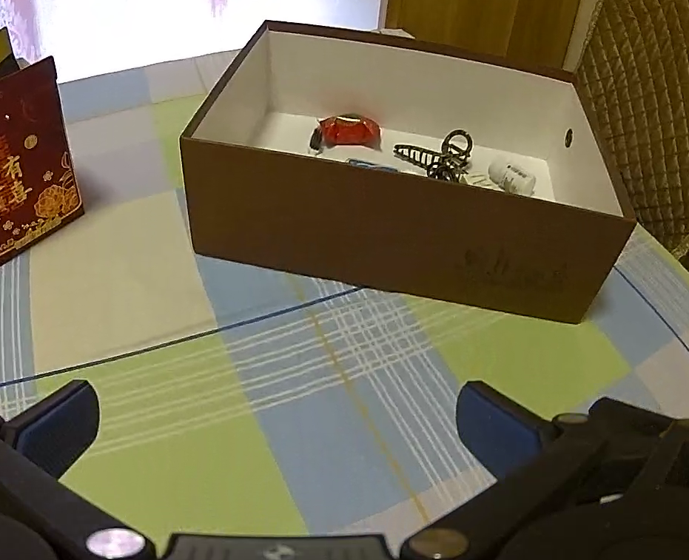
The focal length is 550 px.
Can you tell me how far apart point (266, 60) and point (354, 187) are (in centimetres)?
26.4

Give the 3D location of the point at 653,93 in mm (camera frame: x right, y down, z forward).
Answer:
(574, -326, 852)

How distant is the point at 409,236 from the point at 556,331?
15.7 centimetres

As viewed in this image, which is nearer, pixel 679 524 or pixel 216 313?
pixel 679 524

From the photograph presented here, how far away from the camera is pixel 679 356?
1.411 feet

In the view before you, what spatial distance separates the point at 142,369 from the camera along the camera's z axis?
376mm

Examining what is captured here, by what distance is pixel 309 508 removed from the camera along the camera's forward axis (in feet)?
1.058

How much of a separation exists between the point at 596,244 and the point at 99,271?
1.300ft

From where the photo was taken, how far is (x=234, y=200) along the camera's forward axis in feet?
1.333

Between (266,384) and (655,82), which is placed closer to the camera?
(266,384)

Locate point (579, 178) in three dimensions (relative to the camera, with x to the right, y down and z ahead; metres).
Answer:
(0.229, -0.094, 0.492)

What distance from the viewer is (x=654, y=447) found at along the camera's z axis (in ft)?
0.282

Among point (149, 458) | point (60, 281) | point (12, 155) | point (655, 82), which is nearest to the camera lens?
point (149, 458)

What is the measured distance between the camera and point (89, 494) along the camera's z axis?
306mm

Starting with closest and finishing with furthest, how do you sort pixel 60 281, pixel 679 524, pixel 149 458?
pixel 679 524 → pixel 149 458 → pixel 60 281

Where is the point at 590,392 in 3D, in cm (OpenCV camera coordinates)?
(19.7, 9.0, 40.1)

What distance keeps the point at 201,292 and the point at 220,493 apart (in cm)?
17.1

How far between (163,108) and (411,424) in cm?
46.5

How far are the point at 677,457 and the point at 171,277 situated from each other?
412 millimetres

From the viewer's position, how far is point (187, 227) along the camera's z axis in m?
0.480

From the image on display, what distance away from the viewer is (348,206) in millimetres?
392

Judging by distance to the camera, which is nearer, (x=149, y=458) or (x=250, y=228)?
(x=149, y=458)

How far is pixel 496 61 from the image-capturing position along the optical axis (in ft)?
1.747
